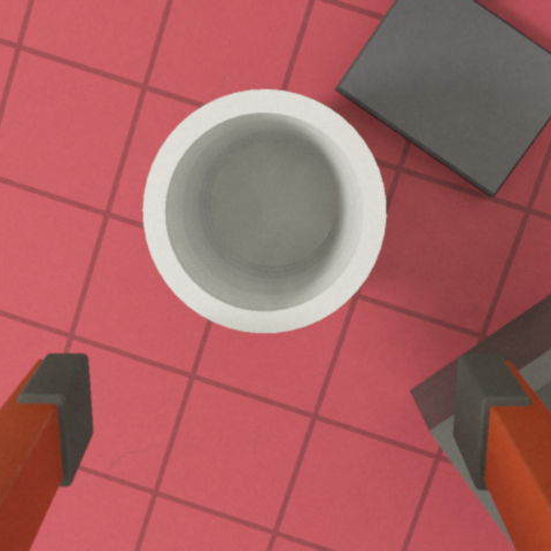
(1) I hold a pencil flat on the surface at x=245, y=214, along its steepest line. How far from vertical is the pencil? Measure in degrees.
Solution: 90
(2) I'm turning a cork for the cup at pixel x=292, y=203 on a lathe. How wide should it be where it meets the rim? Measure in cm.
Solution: 4.1
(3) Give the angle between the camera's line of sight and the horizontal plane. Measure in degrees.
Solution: 83
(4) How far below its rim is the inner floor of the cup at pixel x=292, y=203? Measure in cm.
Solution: 5.5
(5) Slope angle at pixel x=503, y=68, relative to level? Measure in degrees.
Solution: 0
